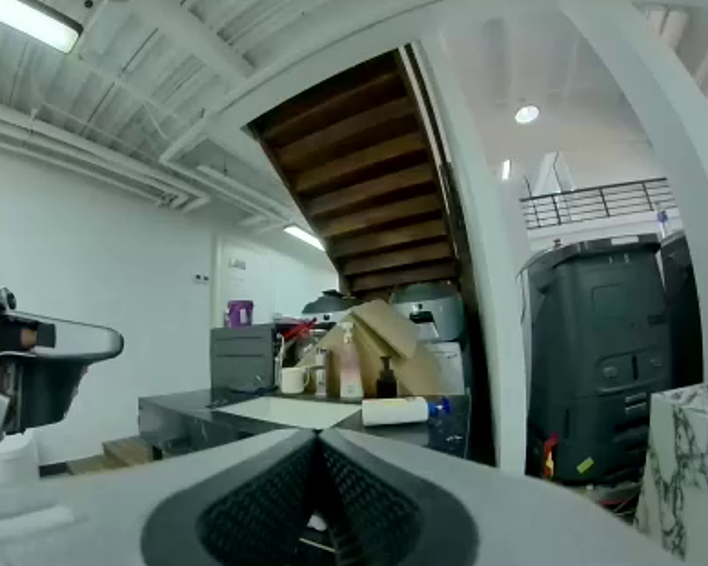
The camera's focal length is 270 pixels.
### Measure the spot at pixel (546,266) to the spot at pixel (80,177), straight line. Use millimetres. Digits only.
3493

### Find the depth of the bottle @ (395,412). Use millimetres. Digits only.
555

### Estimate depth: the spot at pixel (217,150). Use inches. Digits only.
89.6

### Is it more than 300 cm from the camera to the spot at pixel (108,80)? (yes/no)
No.

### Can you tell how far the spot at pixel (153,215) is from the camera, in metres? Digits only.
2.402

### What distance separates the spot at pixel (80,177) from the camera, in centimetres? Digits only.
176.0

